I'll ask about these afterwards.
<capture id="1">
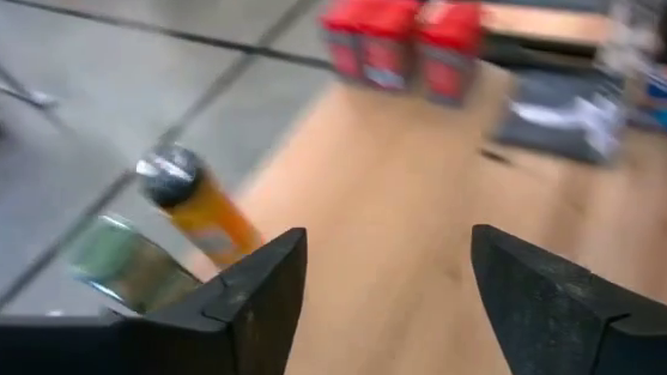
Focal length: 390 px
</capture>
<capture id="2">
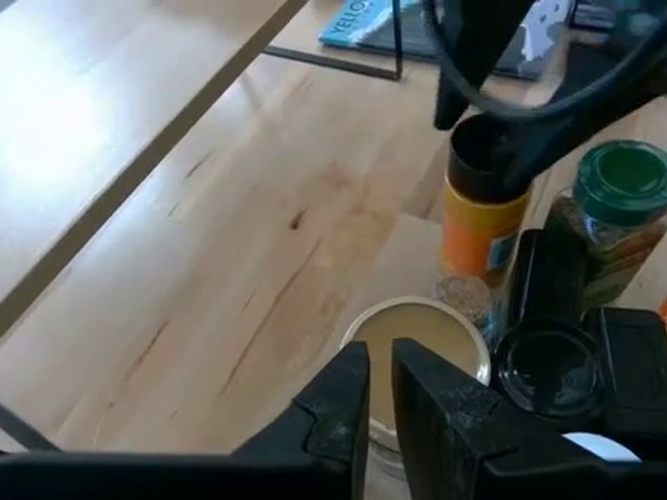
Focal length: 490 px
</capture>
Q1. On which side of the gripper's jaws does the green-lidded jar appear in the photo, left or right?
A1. right

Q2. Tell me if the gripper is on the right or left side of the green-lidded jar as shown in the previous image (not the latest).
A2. right

